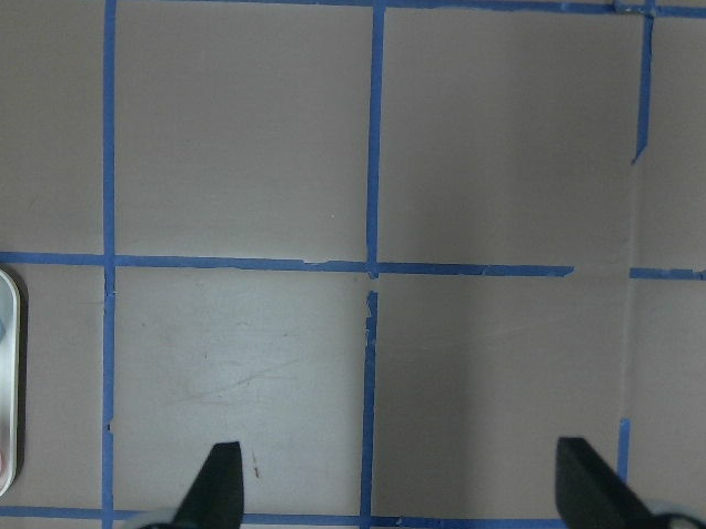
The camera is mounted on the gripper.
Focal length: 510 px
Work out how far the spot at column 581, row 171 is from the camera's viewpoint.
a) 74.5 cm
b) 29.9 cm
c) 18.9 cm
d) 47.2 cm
d
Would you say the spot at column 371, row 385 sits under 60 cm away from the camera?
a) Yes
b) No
a
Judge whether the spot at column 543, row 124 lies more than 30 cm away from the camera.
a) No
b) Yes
b
